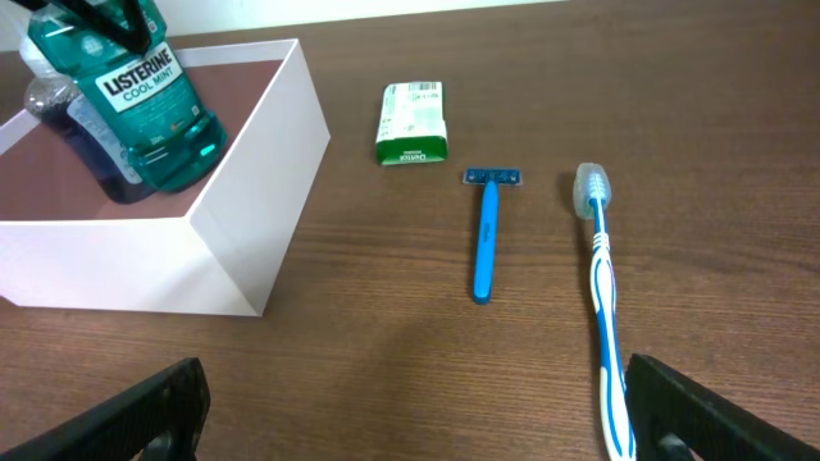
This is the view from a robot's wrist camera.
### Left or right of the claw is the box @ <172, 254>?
Left

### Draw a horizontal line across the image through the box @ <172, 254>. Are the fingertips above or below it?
Below

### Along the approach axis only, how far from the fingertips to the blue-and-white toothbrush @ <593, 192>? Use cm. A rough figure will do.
About 18 centimetres

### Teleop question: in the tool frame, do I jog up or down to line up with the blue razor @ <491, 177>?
Down

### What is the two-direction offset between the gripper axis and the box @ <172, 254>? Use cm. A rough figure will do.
Left 12 centimetres / down 3 centimetres

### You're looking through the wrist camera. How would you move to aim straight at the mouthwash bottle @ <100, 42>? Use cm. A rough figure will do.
Left 19 centimetres / up 7 centimetres

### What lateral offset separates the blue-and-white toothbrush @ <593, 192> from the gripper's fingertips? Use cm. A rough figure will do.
Right 12 centimetres

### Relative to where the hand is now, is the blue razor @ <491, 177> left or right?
Right

